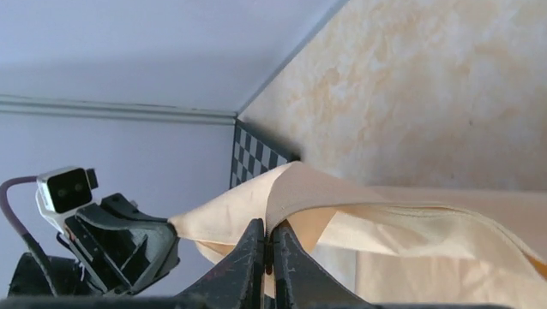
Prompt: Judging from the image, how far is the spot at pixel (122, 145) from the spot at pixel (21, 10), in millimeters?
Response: Approx. 399 millimetres

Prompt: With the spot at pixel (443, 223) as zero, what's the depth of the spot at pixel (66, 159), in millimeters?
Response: Approx. 604 millimetres

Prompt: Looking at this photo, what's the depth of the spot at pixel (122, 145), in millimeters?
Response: Approx. 883 millimetres

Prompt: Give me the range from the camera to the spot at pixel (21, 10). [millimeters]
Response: Approx. 525 millimetres

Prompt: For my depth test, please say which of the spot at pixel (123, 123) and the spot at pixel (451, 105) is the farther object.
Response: The spot at pixel (123, 123)

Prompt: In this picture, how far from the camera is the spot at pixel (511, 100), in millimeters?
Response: Approx. 265 millimetres

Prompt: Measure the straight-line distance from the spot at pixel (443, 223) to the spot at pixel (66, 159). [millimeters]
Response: Approx. 831 millimetres

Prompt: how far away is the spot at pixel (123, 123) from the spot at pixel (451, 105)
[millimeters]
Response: Approx. 771 millimetres

